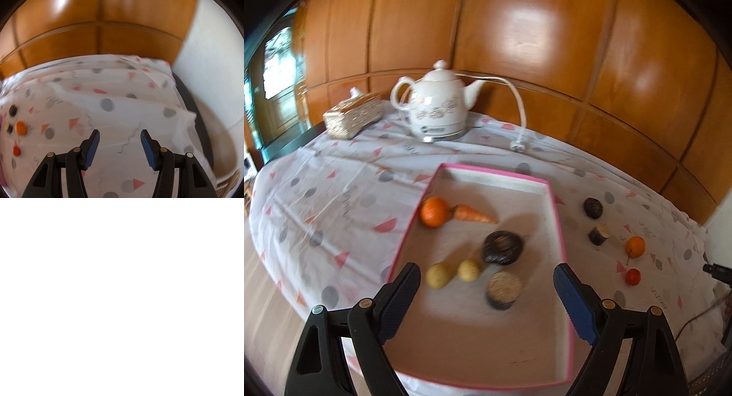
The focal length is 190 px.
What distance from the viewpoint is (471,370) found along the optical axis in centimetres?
13.5

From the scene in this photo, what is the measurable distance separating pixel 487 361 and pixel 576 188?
0.362m

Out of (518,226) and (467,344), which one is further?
(518,226)

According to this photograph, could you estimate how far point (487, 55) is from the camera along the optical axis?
0.372 m

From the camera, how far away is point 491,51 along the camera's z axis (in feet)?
1.182

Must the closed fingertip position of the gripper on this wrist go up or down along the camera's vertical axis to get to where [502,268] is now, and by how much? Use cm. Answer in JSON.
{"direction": "down", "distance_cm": 3.4}

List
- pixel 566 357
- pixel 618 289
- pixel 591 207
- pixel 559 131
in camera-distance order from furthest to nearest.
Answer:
1. pixel 559 131
2. pixel 591 207
3. pixel 618 289
4. pixel 566 357

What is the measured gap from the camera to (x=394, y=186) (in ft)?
0.965

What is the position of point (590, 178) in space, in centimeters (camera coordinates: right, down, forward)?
(23.7, -7.8, 37.8)

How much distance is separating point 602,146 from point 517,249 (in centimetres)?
44.1

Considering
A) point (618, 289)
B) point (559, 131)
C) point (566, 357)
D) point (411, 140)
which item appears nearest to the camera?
point (566, 357)

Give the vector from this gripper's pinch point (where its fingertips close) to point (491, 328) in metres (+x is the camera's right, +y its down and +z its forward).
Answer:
(0.006, 0.086, 0.038)

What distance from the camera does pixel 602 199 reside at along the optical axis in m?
0.371

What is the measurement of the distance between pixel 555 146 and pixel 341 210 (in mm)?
516

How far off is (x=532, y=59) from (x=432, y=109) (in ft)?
0.932

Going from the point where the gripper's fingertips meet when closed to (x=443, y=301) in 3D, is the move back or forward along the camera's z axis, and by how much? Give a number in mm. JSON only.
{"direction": "forward", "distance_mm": 51}

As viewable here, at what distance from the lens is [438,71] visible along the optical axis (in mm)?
336

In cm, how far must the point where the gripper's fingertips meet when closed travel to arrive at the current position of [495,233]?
9.7

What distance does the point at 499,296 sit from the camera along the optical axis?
0.169 meters

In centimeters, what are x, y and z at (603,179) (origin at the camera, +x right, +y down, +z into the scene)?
(27.3, -7.7, 37.4)

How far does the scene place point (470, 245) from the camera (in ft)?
0.772

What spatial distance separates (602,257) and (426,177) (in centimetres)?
33.2

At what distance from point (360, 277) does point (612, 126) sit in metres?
0.628

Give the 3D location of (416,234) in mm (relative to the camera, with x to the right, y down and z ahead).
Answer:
(-89, 29, 228)

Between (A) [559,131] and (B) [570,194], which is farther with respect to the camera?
(A) [559,131]

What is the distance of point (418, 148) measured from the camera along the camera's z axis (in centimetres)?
37.2
